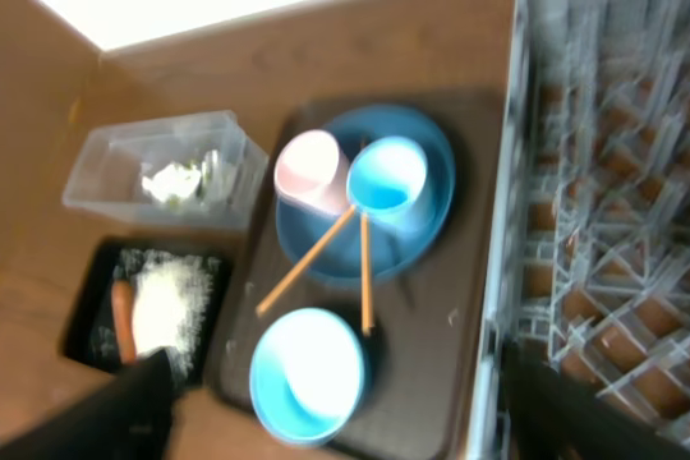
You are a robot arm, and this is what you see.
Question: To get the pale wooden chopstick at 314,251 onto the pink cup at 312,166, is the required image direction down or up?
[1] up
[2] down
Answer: 1

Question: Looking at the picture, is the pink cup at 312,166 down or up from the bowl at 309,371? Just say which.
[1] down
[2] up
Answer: 2

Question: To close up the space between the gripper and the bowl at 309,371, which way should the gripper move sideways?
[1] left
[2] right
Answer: 1

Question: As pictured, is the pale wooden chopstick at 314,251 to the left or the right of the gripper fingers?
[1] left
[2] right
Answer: 1

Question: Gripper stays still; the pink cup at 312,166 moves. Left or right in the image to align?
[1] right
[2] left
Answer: 1

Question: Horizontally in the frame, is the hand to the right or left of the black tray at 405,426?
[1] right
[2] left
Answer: 2

